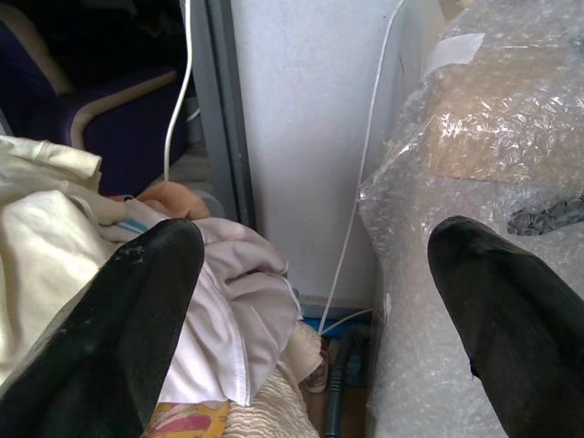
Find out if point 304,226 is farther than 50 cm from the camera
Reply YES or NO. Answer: YES
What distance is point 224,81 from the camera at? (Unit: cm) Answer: The camera is 77.9 cm from point 224,81.
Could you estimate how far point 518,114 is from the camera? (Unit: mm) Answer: 207 mm or so.
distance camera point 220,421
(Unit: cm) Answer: Looks like 25.6 cm.
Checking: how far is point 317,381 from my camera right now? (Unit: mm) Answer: I'd say 904 mm.
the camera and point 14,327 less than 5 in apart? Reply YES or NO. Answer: NO
